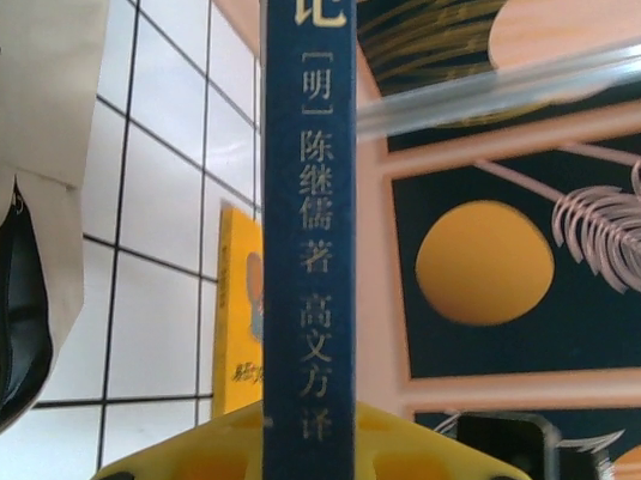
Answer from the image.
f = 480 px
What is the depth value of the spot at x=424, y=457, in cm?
Somewhere near 7.1 centimeters.
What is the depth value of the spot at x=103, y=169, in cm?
Somewhere near 31.5 centimeters.
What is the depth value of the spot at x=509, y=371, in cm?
Somewhere near 62.6 centimeters.
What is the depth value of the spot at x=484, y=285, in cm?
Somewhere near 66.7 centimeters.
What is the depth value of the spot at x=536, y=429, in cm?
Somewhere near 21.1 centimeters.
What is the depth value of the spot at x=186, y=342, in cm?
Somewhere near 37.4 centimeters.
